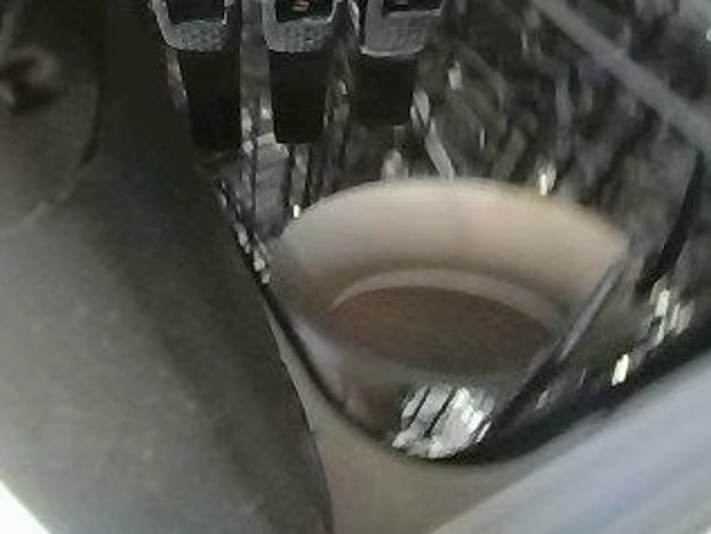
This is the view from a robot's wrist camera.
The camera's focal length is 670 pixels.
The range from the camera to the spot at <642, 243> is 6 inches.
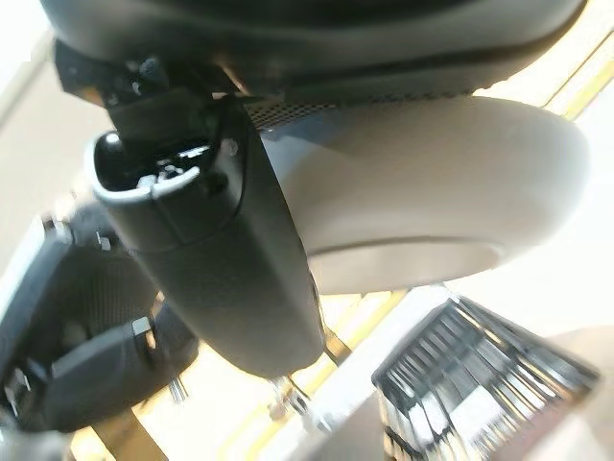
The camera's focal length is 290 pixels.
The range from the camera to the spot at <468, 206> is 4 inches.
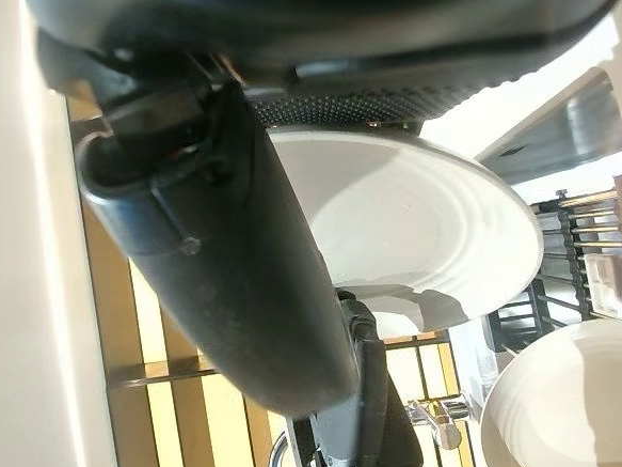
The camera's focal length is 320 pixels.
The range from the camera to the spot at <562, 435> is 13 inches.
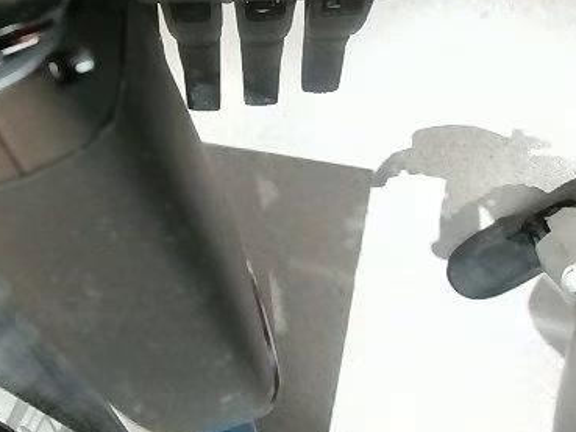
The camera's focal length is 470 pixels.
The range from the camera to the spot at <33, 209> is 2 inches.
